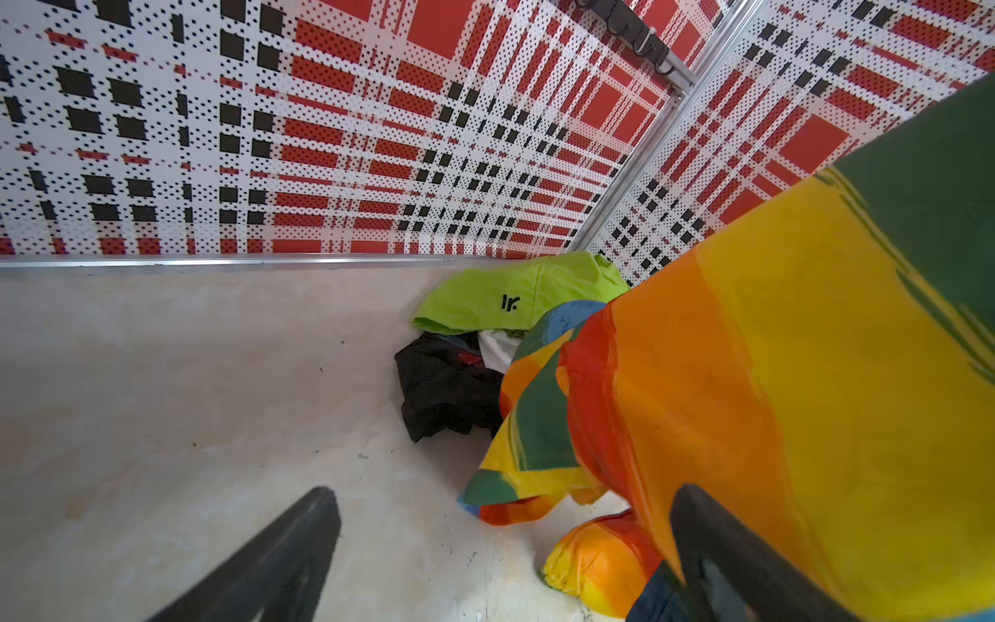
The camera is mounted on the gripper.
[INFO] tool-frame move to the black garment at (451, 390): left: 6.1 cm / down: 18.7 cm / forward: 27.8 cm
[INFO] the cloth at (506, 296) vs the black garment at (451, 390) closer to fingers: black garment
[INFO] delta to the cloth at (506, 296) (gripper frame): right: 0.9 cm / down: 13.9 cm / forward: 42.6 cm
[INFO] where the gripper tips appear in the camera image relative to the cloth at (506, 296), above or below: below
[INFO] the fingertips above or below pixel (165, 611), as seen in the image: above
